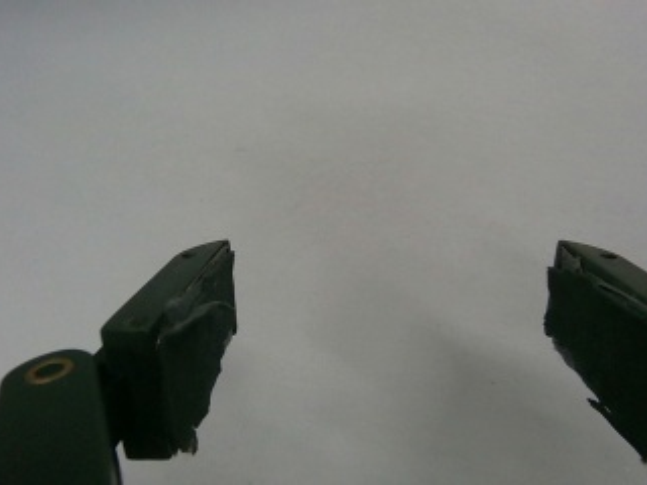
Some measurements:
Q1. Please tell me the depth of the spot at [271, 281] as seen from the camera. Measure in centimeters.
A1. Depth: 14.2 cm.

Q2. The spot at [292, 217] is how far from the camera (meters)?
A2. The camera is 0.152 m from the spot at [292, 217].

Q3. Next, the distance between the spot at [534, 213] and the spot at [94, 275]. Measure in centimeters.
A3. They're about 14.8 cm apart.

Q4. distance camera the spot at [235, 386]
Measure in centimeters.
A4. Maybe 12.9 cm.

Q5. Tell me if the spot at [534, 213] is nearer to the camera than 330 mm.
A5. yes

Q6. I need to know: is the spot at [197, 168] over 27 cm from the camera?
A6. no

